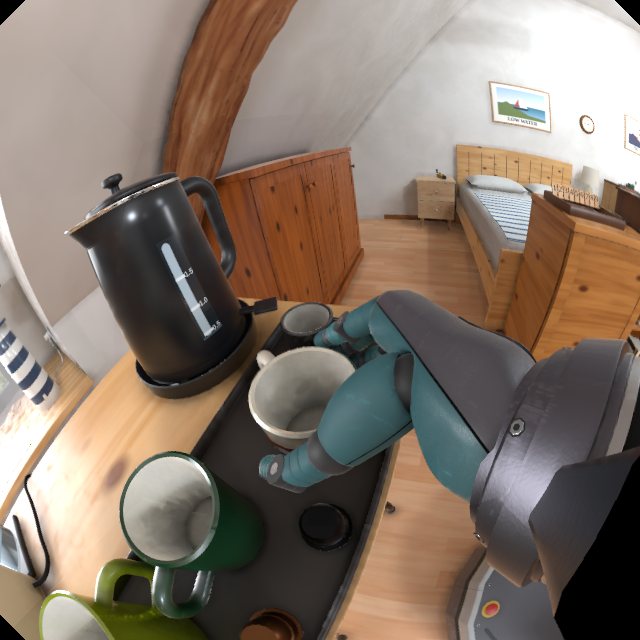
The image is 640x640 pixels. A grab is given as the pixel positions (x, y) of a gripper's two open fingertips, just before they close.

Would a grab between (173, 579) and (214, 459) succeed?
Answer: Yes

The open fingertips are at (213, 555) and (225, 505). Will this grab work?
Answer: No

